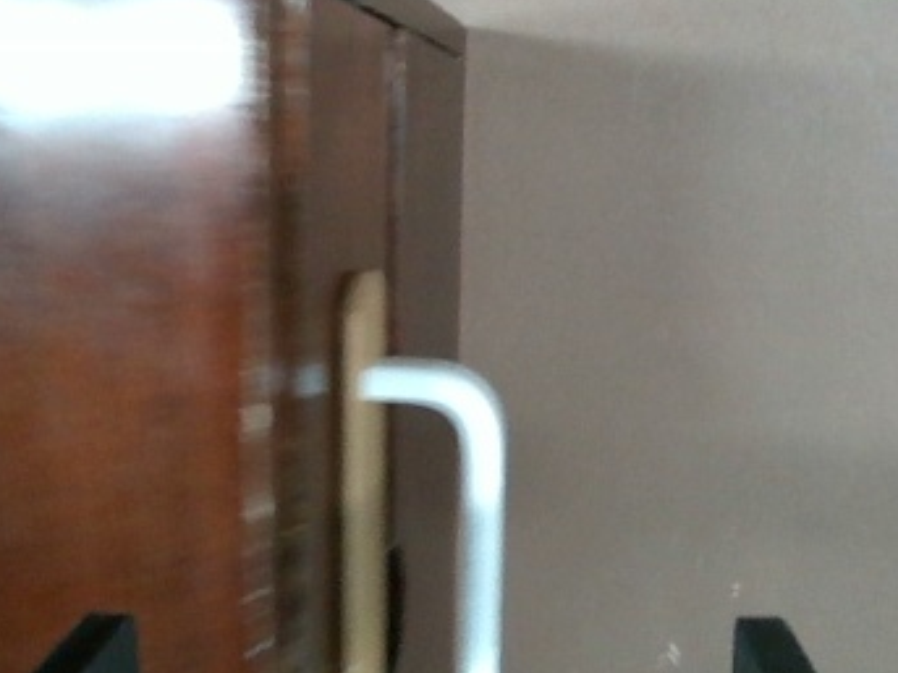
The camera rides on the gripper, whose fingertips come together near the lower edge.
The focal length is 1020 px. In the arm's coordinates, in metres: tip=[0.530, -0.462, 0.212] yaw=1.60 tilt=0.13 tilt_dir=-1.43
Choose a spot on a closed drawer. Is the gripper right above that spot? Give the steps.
Closed drawer: at (357, 433)
Where the gripper would land: (492, 527)
Error right in the picture ≈ -0.027 m
Error up in the picture ≈ 0.026 m
Picture right, in the arm's axes = (cos(yaw), sin(yaw)) = (cos(1.60), sin(1.60)) = (-0.029, 1.000)
Picture up, in the arm's axes = (-sin(yaw), cos(yaw)) = (-1.000, -0.029)
Move = error right × picture right + error up × picture up = -0.027 × (-0.029, 1.000) + 0.026 × (-1.000, -0.029) = (-0.025, -0.028) m
Target = tip + move = (0.530, -0.462) + (-0.025, -0.028) = (0.505, -0.490) m
Length of the move = √((-0.025)² + (-0.028)²) = 0.038 m
Lined up (within 0.02 m)? 0.038 ≥ 0.02, so no
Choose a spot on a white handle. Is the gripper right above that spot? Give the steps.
White handle: at (475, 619)
Where the gripper would land: (492, 527)
Error right in the picture ≈ -0.006 m
Error up in the picture ≈ -0.025 m
Picture right, in the arm's axes = (cos(yaw), sin(yaw)) = (cos(1.60), sin(1.60)) = (-0.029, 1.000)
Picture up, in the arm's axes = (-sin(yaw), cos(yaw)) = (-1.000, -0.029)
Move = error right × picture right + error up × picture up = -0.006 × (-0.029, 1.000) + (-0.025) × (-1.000, -0.029) = (0.025, -0.005) m
Target = tip + move = (0.530, -0.462) + (0.025, -0.005) = (0.555, -0.467) m
Length of the move = √(0.025² + (-0.005)²) = 0.025 m
Lined up (within 0.02 m)? 0.025 ≥ 0.02, so no
